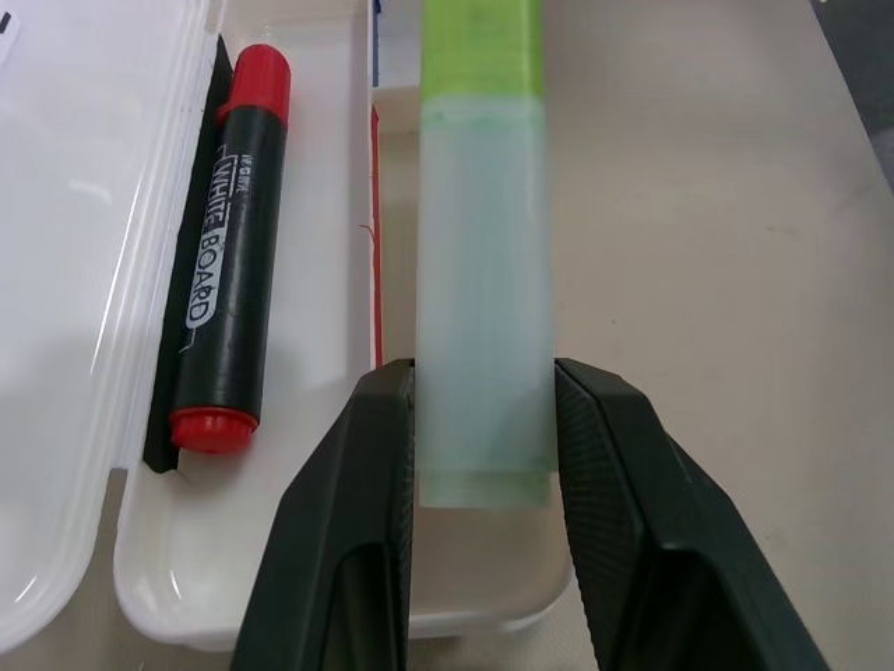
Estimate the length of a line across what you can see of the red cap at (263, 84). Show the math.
True span: about 1.5 cm
Edge pixels: (234, 82), (288, 86)
Span in the image = sqrt((288 - 234)^2 + (86 - 82)^2) = 54 px
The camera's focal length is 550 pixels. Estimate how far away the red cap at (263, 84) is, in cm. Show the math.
Depth = focal length * true span / span in the image = 550 * 1.5 / 54 = 15.3 cm
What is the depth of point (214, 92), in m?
0.153
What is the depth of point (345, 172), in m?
0.152
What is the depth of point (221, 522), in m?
0.111
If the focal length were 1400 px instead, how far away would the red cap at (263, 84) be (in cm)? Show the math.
Depth = focal length * true span / span in the image = 1400 * 1.5 / 54 = 38.9 cm
